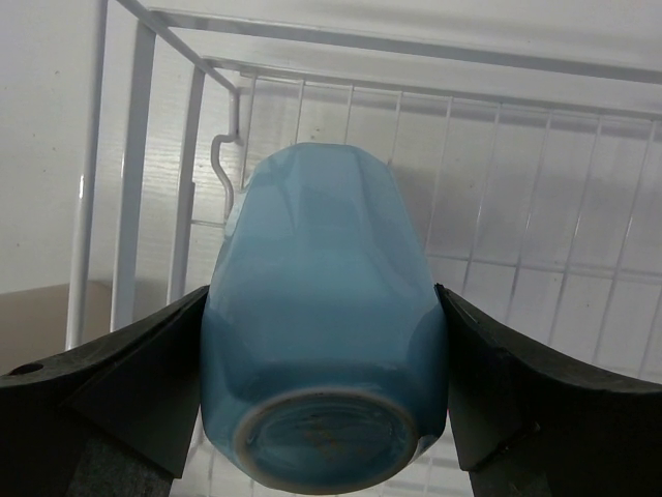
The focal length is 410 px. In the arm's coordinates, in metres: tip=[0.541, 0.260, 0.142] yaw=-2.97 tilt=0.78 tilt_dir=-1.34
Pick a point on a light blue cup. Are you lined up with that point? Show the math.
Light blue cup: at (325, 388)
Spot straight below the gripper: (324, 296)
Offset right in the picture ≈ 0.007 m
Offset up in the picture ≈ -0.007 m
Picture right, in the arm's axes = (cos(yaw), sin(yaw)) = (cos(-2.97), sin(-2.97)) = (-0.985, -0.171)
Picture up, in the arm's axes = (-sin(yaw), cos(yaw)) = (0.171, -0.985)
Move = offset right · picture right + offset up · picture up = 0.007 · (-0.985, -0.171) + (-0.007) · (0.171, -0.985) = (-0.008, 0.006) m
Goal = tip + move = (0.541, 0.260) + (-0.008, 0.006) = (0.533, 0.266) m
Length of the move = √((-0.008)² + 0.006²) = 0.010 m
Lined up (within 0.02 m)? 0.010 < 0.02, so yes
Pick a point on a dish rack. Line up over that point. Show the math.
Dish rack: at (532, 194)
Spot straight below the gripper: (324, 296)
Offset right in the picture ≈ 0.120 m
Offset up in the picture ≈ 0.040 m
Picture right, in the arm's axes = (cos(yaw), sin(yaw)) = (cos(-2.97), sin(-2.97)) = (-0.985, -0.171)
Picture up, in the arm's axes = (-sin(yaw), cos(yaw)) = (0.171, -0.985)
Move = offset right · picture right + offset up · picture up = 0.120 · (-0.985, -0.171) + 0.040 · (0.171, -0.985) = (-0.111, -0.060) m
Goal = tip + move = (0.541, 0.260) + (-0.111, -0.060) = (0.430, 0.200) m
Length of the move = √((-0.111)² + (-0.060)²) = 0.126 m
Lined up before the move (within 0.02 m)? 0.126 ≥ 0.02, so no
